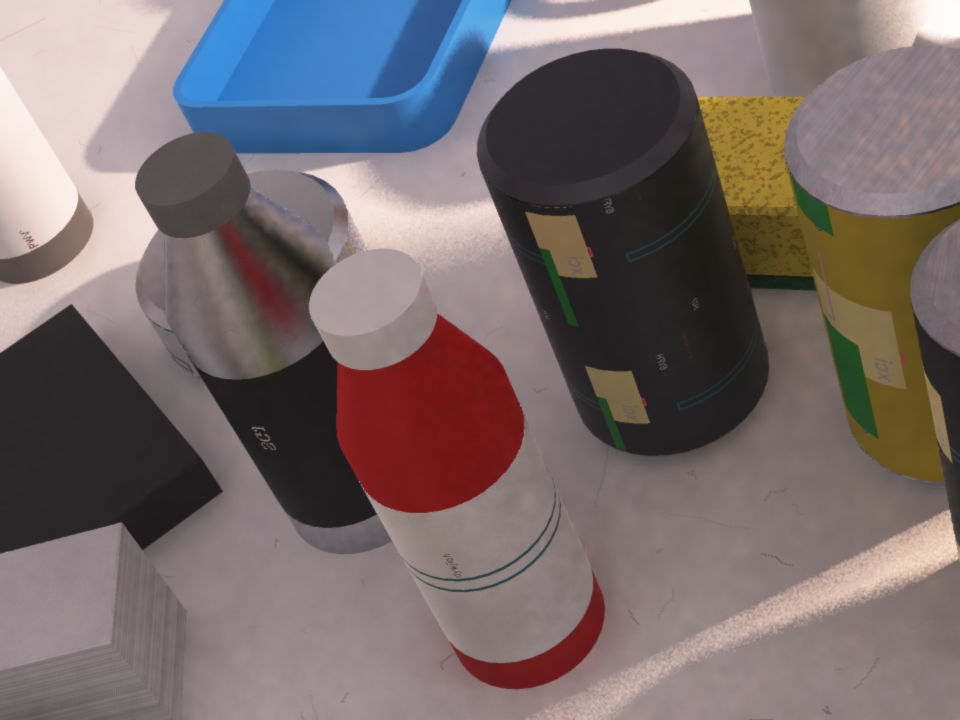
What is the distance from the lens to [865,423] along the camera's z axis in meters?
0.544

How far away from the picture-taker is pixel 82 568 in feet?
1.839

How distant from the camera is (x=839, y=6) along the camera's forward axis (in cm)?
63.1

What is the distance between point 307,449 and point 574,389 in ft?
0.290

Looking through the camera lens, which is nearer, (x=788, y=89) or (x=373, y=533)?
(x=373, y=533)

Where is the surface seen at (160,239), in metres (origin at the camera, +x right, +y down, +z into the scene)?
(-0.121, -0.046, 0.686)

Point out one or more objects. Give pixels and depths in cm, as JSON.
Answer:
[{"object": "can", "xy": [627, 248], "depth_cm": 51.6}]

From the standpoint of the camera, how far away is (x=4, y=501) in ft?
2.090

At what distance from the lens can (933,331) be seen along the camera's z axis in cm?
41.8

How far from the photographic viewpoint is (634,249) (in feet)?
1.696

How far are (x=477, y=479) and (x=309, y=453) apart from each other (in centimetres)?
10.0

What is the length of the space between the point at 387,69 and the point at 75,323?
178 millimetres

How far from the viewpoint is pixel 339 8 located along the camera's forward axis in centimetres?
81.2

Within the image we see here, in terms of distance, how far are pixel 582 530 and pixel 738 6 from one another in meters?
0.261

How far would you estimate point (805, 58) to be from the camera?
654 millimetres

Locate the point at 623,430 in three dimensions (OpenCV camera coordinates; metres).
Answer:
(0.046, 0.023, 0.579)

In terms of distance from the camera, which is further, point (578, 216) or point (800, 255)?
point (800, 255)

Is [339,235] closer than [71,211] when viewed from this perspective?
Yes
